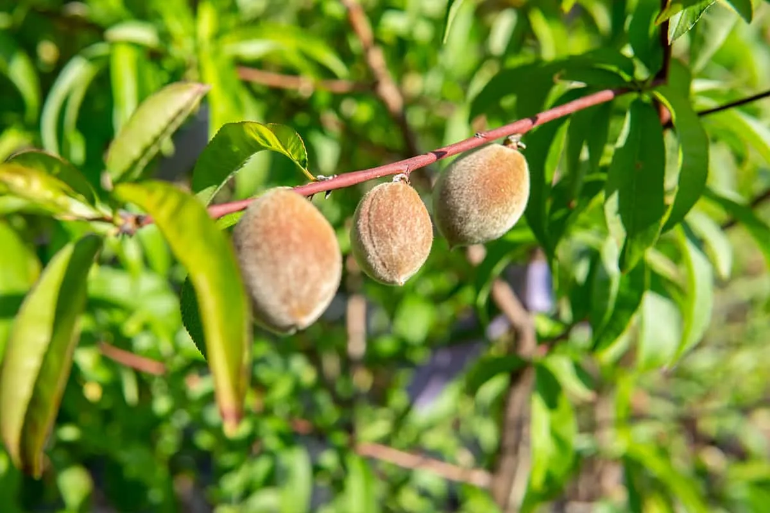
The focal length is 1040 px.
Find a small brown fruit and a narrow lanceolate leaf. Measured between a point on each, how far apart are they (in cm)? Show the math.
Small brown fruit: at (288, 260), depth ≈ 26.7 cm
Narrow lanceolate leaf: at (207, 285), depth ≈ 24.1 cm
Offset across the image ≈ 1.7 cm
Depth offset = 26.7 - 24.1 = 2.6 cm
Distance = √(offset across the image² + depth offset²) = √(1.7² + 2.6²) = 3.1 cm
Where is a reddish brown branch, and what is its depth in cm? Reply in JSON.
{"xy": [299, 81], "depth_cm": 61.8}
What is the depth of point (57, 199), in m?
0.307
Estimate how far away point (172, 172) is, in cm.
75.1
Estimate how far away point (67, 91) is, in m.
0.539
